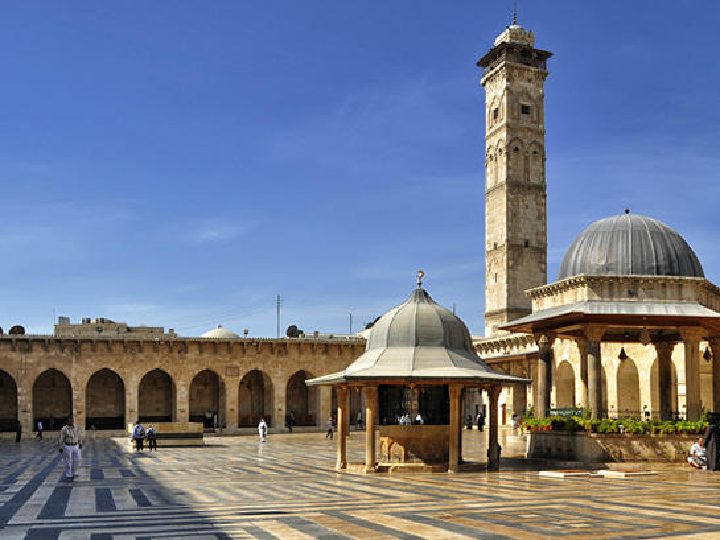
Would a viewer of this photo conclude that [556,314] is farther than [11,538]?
Yes

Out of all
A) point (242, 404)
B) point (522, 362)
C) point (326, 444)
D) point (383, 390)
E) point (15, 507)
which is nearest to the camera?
point (15, 507)

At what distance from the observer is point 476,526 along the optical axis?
9622 mm

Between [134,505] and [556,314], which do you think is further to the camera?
[556,314]

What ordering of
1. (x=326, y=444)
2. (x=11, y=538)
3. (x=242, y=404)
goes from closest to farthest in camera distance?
(x=11, y=538) → (x=326, y=444) → (x=242, y=404)

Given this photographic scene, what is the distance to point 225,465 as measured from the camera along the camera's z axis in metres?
21.5

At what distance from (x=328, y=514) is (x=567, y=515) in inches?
112

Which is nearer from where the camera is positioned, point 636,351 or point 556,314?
point 556,314

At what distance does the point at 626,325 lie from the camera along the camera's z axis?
69.0 ft

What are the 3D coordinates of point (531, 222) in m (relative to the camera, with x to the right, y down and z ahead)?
(10.72, -2.97, 54.99)

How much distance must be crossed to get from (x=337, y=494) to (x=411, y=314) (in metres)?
6.77

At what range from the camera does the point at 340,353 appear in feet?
169

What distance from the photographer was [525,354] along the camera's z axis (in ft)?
139

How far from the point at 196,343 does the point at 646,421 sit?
1265 inches

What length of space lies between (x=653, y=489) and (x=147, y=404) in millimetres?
40954

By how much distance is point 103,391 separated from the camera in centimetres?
5036

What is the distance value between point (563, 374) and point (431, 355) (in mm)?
25594

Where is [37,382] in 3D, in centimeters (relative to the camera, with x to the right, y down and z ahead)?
(-1814, 632, 4945)

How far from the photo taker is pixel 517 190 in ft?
180

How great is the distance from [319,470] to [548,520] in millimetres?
9686

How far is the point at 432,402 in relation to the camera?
1995cm

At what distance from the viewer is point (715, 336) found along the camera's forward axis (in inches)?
894

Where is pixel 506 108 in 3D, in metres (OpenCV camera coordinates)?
(9.23, -10.15, 55.40)
